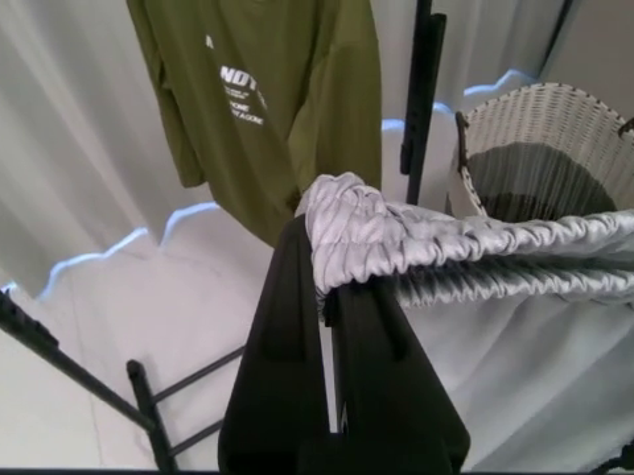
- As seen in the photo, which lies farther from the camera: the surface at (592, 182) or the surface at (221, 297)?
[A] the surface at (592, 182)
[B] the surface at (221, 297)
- [B]
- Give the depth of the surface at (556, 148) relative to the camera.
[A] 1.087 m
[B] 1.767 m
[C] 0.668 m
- [A]
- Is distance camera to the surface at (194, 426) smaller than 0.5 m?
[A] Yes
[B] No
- [B]
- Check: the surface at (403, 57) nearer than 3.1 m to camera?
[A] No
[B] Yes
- [B]
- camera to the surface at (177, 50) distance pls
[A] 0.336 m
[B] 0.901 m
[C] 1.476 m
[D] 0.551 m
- [D]
